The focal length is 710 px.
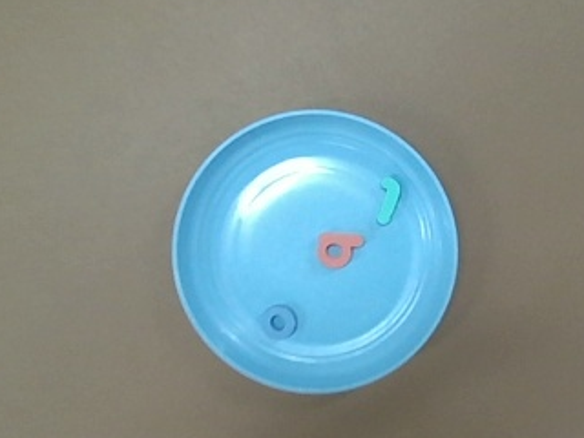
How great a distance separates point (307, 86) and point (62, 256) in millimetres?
215

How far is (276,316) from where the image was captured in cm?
50.9

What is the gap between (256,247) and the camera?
509 mm

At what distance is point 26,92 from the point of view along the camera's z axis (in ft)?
1.702

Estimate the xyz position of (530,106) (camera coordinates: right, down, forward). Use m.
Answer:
(0.171, -0.080, 0.504)

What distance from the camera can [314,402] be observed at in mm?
520

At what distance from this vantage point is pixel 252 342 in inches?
19.93

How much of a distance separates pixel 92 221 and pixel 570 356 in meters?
0.366

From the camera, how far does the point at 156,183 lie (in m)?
0.518

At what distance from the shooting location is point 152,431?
1.727 feet

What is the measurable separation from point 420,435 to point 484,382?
62 millimetres

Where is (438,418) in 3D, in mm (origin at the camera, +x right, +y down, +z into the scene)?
(111, 150, 517)

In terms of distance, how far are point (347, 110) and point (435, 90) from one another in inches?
2.52

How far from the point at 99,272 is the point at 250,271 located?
0.112 m

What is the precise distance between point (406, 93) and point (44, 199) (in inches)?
10.63

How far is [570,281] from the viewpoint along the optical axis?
0.508 metres

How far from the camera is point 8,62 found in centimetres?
51.8

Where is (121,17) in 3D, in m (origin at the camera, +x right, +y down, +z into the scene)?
(-0.118, -0.140, 0.514)
